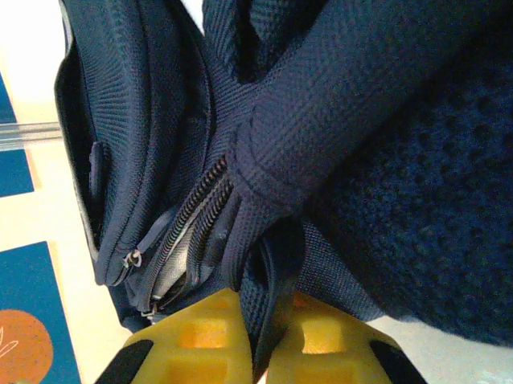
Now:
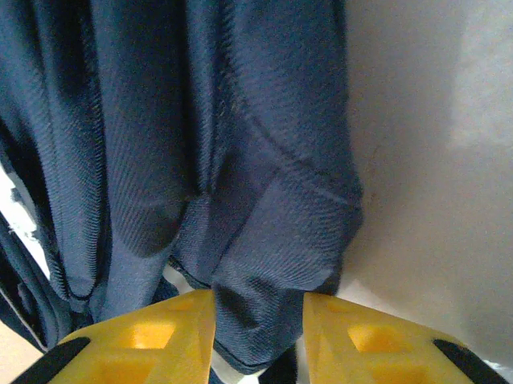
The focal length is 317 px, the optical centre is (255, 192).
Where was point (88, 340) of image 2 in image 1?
on the gripper
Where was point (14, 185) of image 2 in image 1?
out of view
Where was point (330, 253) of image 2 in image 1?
moved
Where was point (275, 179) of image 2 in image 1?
moved
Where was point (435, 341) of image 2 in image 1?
on the gripper
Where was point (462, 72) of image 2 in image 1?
out of view
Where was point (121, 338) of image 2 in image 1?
on the gripper
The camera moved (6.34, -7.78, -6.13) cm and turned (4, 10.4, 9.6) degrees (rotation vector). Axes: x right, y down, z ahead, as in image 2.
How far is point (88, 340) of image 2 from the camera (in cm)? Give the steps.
Same point in image 1: it moves with the camera, so can't triangulate
Depth by eye ≈ 6.3 cm
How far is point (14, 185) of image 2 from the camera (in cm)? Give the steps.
Same point in image 1: out of view, so can't triangulate
Depth by eye ≈ 11.2 cm
